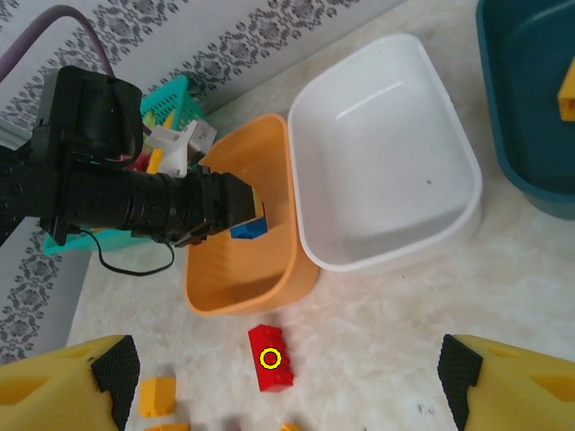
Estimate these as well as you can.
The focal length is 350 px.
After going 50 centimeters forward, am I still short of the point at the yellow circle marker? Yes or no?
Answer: no
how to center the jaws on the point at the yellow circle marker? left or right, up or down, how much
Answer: 1.7 centimeters left, then 20.6 centimeters down
